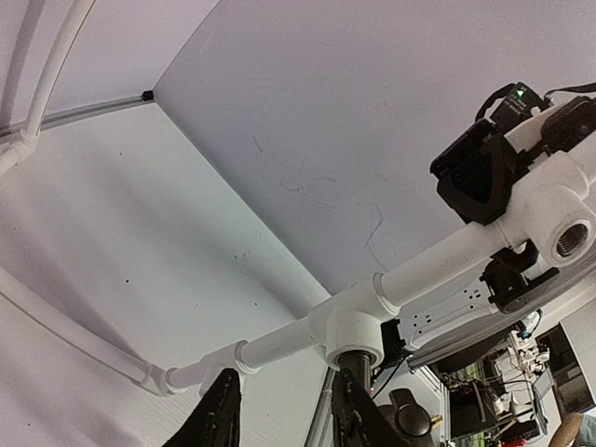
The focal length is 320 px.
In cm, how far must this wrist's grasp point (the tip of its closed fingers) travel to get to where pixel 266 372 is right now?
45.4

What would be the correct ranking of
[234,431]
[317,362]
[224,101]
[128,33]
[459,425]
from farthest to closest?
1. [459,425]
2. [224,101]
3. [317,362]
4. [128,33]
5. [234,431]

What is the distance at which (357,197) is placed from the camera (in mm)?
689

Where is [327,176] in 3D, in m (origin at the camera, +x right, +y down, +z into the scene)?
(0.082, -0.092, 0.688)

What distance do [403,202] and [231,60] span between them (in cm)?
49.3

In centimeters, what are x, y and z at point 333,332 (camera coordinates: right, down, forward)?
(2.8, 7.3, 19.3)

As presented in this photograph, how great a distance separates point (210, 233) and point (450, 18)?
630mm

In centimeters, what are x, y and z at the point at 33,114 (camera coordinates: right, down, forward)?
(-34.6, -14.0, 31.3)

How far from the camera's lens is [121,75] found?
1.835ft

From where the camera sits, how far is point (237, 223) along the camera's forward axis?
0.67 meters

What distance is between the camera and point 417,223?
0.67m

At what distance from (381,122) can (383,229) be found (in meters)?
0.24

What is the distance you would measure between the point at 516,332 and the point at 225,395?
11.209 ft

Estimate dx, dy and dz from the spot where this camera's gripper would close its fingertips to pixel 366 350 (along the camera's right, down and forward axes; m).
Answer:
(0.046, 0.029, 0.084)

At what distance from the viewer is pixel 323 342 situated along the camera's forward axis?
21.4 centimetres

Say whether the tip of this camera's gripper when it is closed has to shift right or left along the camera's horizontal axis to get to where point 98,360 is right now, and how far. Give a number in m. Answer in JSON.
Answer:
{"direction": "left", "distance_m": 0.237}

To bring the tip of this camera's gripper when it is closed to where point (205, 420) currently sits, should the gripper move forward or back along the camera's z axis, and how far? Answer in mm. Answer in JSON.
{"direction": "back", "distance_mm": 32}

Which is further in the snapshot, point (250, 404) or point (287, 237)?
point (287, 237)

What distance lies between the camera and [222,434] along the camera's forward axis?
0.211 ft

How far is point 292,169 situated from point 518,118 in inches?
20.32

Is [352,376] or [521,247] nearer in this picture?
[352,376]

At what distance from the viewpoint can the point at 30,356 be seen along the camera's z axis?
9.95 inches

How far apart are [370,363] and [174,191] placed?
1.672ft

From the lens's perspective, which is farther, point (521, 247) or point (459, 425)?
point (459, 425)

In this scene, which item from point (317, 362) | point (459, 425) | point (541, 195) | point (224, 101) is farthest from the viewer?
point (459, 425)

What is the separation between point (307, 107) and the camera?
63.6 centimetres

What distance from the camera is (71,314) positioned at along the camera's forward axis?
321mm
